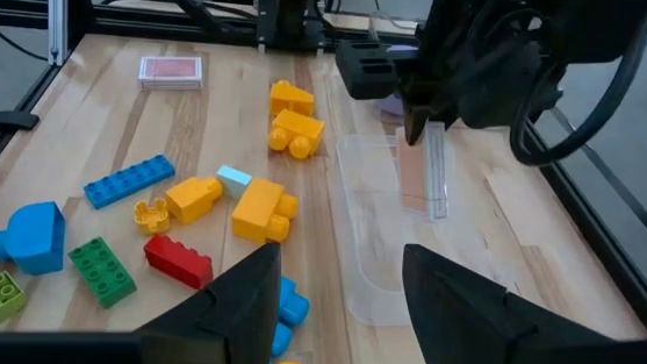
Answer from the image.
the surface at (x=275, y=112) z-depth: 56.2 centimetres
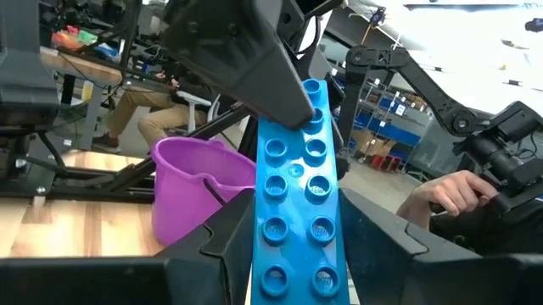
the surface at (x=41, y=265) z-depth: 3.4 centimetres
